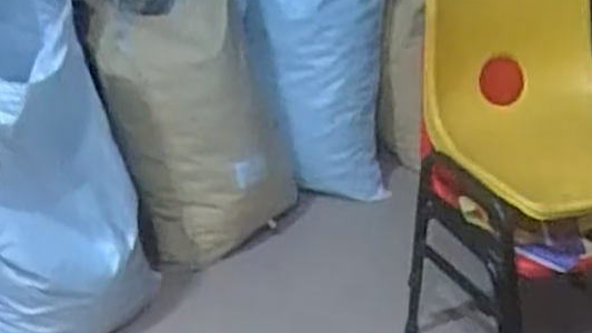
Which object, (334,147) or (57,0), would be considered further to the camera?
(334,147)

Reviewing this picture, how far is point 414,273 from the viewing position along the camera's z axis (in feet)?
5.202

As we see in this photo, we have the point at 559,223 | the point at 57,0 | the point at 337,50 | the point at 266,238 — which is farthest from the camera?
the point at 337,50

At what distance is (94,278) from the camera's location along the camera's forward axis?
1.564 meters

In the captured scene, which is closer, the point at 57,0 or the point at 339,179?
the point at 57,0

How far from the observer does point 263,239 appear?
1871 mm

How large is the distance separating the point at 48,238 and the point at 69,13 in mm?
465

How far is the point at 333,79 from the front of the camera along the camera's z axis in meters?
2.250

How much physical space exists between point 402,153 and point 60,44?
91.6 cm

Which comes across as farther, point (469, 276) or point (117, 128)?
point (117, 128)

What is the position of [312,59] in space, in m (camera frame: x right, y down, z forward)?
(0.044, -0.284, 2.291)

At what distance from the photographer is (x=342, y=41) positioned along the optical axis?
2.144m

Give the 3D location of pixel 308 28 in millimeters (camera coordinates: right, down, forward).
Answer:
(32, -374, 2342)

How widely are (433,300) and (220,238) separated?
506 millimetres

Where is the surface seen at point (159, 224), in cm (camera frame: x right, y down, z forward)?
(-31.0, 13.2, 193.5)

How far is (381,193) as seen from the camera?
224.0 centimetres

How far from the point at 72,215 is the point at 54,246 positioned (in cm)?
7.4

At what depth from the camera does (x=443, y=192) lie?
1.412m

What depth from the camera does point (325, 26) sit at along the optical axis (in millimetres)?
2173

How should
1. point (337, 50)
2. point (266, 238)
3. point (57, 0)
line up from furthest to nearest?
1. point (337, 50)
2. point (266, 238)
3. point (57, 0)

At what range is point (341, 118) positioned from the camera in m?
2.184

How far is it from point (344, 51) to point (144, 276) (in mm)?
800

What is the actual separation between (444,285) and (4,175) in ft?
2.707
